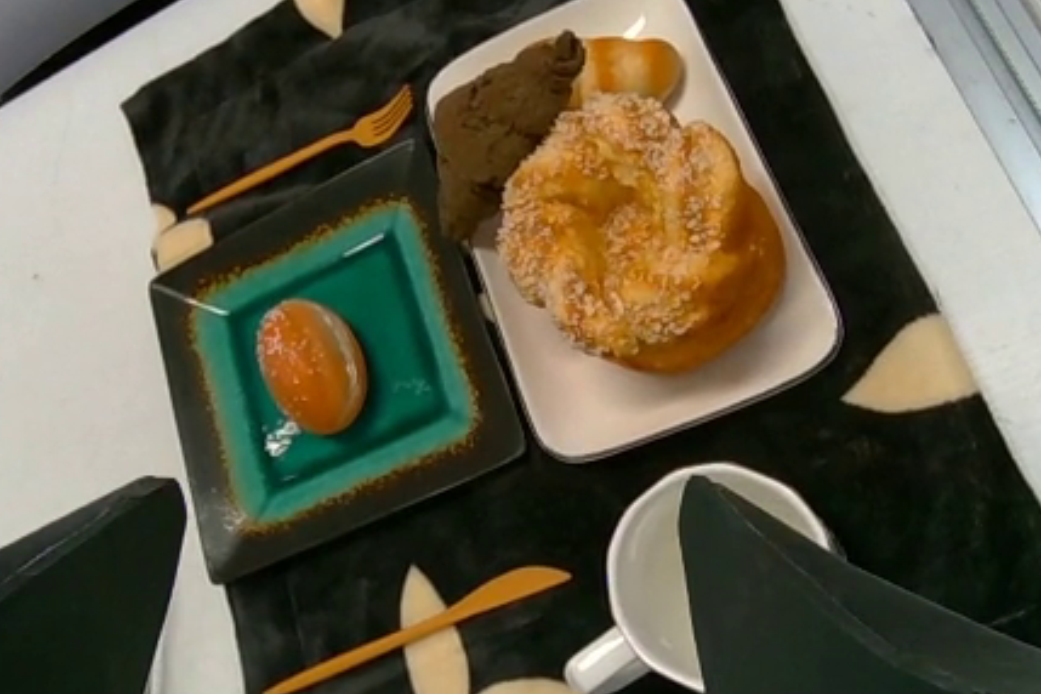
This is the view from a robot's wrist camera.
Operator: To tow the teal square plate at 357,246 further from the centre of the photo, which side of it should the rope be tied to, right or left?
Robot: left
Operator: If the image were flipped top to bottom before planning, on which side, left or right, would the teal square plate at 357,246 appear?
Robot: left
